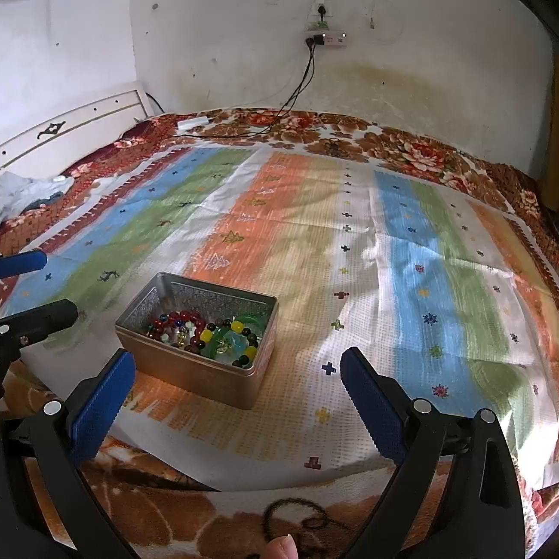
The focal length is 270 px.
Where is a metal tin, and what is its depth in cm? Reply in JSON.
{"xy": [229, 385], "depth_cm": 20.9}
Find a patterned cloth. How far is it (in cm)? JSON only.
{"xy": [437, 282], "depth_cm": 34.8}
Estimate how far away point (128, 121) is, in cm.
105.5
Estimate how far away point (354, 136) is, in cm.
84.4
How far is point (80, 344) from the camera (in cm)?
28.1
